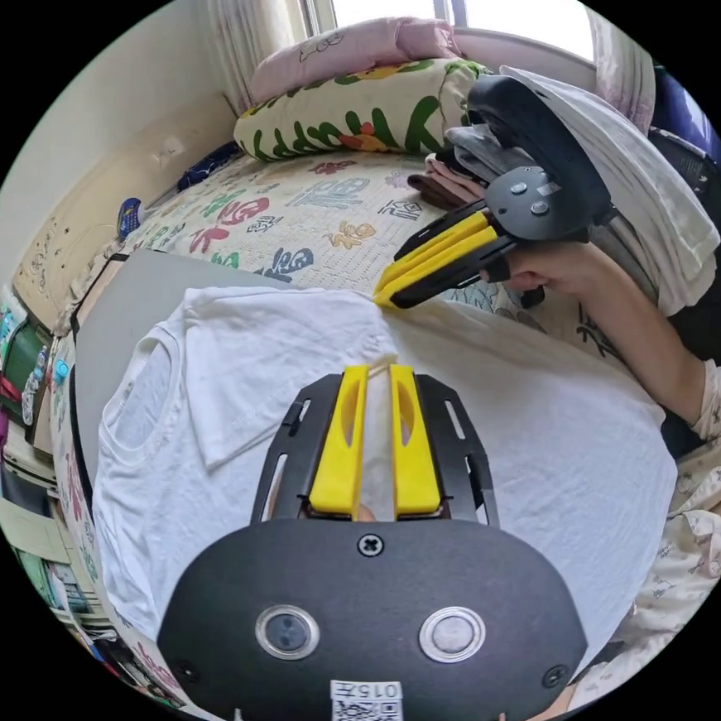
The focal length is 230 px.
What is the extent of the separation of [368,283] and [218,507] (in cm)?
41.8

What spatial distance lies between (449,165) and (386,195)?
191 millimetres

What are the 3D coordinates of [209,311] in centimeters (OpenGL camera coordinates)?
(-29.3, 9.4, -39.3)

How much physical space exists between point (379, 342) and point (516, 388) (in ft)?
0.633

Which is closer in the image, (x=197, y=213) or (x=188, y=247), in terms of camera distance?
(x=188, y=247)

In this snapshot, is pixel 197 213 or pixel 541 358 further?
pixel 197 213

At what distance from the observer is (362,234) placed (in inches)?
18.31

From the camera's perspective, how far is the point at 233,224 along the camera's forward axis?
2.062 feet

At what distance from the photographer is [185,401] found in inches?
12.95

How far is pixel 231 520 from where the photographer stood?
0.771 ft

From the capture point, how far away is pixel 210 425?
0.299 meters

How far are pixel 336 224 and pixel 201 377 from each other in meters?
0.438

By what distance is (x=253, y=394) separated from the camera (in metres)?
0.308

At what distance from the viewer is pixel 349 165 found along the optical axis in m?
0.738

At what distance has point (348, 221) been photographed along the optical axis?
0.501m

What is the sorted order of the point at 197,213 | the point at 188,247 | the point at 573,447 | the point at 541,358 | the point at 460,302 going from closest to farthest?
the point at 573,447
the point at 541,358
the point at 460,302
the point at 188,247
the point at 197,213

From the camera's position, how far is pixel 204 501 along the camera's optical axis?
25.1 centimetres

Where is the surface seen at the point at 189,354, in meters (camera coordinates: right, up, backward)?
(-0.317, 0.011, -0.364)

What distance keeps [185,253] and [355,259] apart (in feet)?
2.143

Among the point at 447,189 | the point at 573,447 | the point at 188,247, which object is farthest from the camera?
the point at 188,247

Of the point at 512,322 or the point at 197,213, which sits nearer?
the point at 512,322

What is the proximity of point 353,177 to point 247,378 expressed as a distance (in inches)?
29.31

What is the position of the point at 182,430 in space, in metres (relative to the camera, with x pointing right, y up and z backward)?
(-0.292, -0.113, -0.306)
